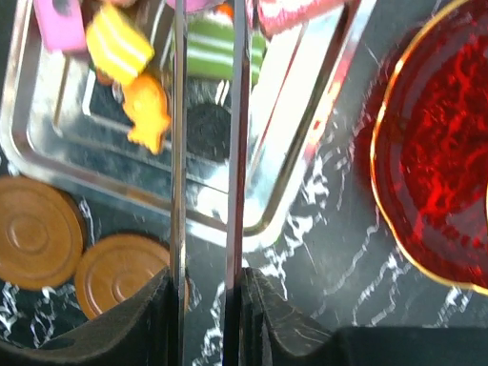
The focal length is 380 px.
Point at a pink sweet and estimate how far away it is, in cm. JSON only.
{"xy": [59, 16], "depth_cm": 26.2}
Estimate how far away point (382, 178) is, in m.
0.29
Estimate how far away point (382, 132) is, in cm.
27.3
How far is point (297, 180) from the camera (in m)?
0.32
